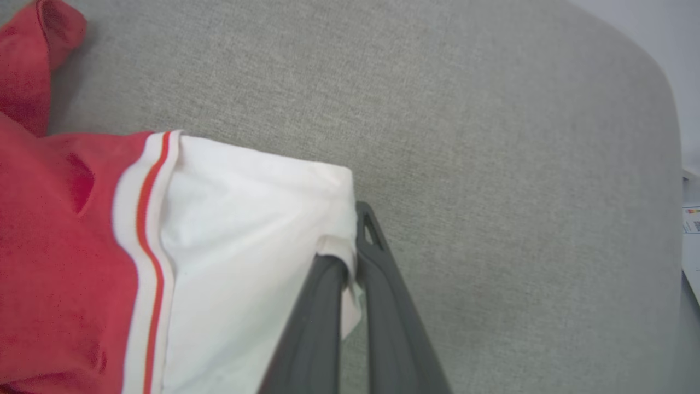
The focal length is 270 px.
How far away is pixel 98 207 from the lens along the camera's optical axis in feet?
0.405

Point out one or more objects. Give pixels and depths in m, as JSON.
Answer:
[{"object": "grey cushion", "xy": [492, 137], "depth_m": 0.182}]

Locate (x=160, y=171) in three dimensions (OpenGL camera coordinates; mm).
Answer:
(-95, 12, -132)

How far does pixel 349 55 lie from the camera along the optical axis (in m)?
0.171

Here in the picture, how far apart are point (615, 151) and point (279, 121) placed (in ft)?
0.864

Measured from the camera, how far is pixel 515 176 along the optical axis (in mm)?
181

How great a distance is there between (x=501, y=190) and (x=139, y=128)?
0.221 m

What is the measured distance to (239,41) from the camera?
0.159 meters

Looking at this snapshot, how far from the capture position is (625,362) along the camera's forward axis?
18.0cm

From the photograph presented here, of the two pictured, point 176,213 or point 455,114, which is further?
point 455,114

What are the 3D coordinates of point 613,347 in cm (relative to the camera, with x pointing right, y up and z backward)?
(19.1, -11.0, -17.9)

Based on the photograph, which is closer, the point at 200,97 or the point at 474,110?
the point at 200,97

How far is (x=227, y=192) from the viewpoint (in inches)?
5.29

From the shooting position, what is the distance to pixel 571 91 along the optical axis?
208 millimetres

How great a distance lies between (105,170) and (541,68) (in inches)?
11.68

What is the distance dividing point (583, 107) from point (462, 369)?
220 millimetres

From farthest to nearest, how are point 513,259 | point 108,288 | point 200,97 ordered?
point 513,259 > point 200,97 > point 108,288

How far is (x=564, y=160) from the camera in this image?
0.632 feet
